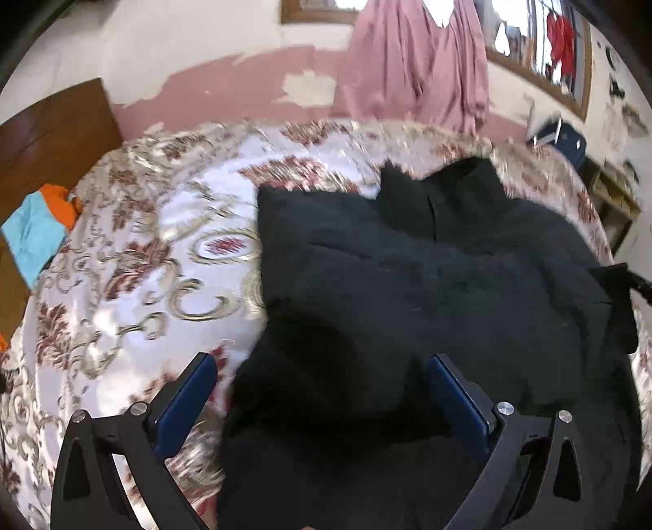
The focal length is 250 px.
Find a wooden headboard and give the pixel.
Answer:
(53,135)

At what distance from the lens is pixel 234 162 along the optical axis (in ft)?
1.39

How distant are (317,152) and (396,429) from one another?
0.52 meters

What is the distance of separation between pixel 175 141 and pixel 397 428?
0.99 metres

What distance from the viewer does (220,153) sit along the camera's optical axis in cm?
61.3

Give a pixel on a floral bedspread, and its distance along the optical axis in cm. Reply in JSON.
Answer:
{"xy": [143, 253], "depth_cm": 32.6}

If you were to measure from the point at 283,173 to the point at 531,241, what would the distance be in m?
0.40

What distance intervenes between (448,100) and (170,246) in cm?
111.5

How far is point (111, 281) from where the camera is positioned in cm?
26.3

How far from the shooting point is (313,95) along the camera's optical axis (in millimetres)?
822

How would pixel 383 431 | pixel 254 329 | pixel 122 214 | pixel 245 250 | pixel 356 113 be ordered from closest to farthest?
pixel 383 431 → pixel 254 329 → pixel 245 250 → pixel 122 214 → pixel 356 113

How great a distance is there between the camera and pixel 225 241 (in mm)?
269

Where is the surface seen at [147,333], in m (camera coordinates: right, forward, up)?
(-0.160, 0.185, -0.045)

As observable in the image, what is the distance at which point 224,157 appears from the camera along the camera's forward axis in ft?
1.93

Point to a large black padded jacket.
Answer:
(428, 294)

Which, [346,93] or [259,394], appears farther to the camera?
[346,93]

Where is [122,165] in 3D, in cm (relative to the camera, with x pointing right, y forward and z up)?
(-76.9, 64.9, 45.2)

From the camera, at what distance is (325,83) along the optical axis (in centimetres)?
78.5

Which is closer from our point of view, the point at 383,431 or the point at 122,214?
the point at 383,431

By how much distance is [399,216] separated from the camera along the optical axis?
304mm
